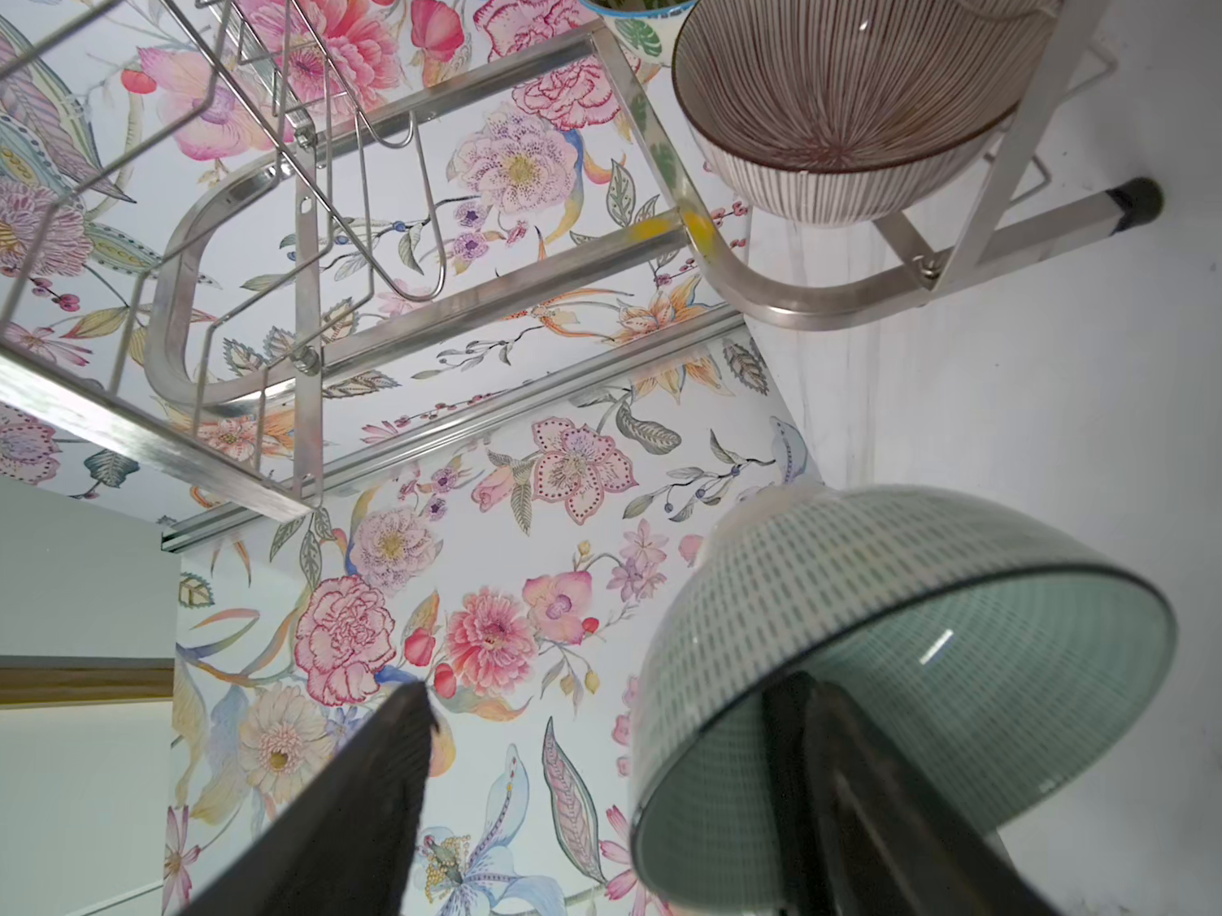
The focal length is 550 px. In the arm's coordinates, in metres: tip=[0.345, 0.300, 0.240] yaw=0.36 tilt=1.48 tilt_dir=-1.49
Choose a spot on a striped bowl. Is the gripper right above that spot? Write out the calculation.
Striped bowl: pixel (851, 80)
Going straight down, the gripper lands at: (684, 688)
Error right in the picture: about -0.106 m, ignoring height (the point only appears right of the landing spot because of the viewpoint)
Error up in the picture: about -0.144 m, ignoring height (the point only appears above the landing spot because of the viewpoint)
Picture right, in the arm's axes = (cos(yaw), sin(yaw)) = (cos(0.36), sin(0.36)) = (0.936, 0.352)
Picture up, in the arm's axes = (-sin(yaw), cos(yaw)) = (-0.352, 0.936)
Move = error right * picture right + error up * picture up = -0.106 * (0.936, 0.352) + (-0.144) * (-0.352, 0.936) = (-0.049, -0.172) m
New position = tip + move = (0.345, 0.300) + (-0.049, -0.172) = (0.296, 0.128) m
Length of the move = sqrt((-0.049)^2 + (-0.172)^2) = 0.179 m
Lined up (within 0.02 m)? 0.179 >= 0.02, so no
